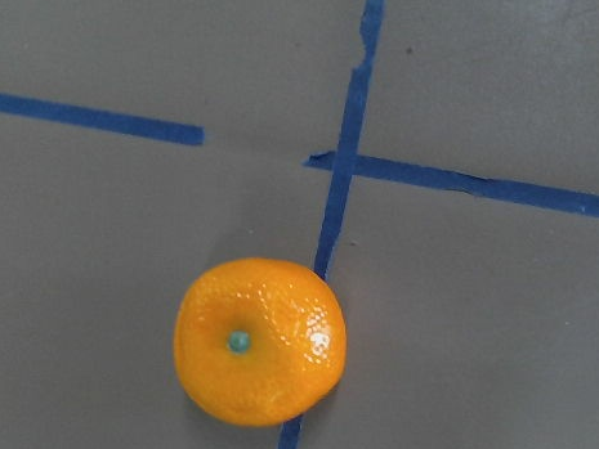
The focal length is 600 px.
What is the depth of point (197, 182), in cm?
29.8
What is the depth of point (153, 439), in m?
0.301
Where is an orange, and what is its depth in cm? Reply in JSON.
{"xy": [259, 342], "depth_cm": 23.6}
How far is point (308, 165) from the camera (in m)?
0.292
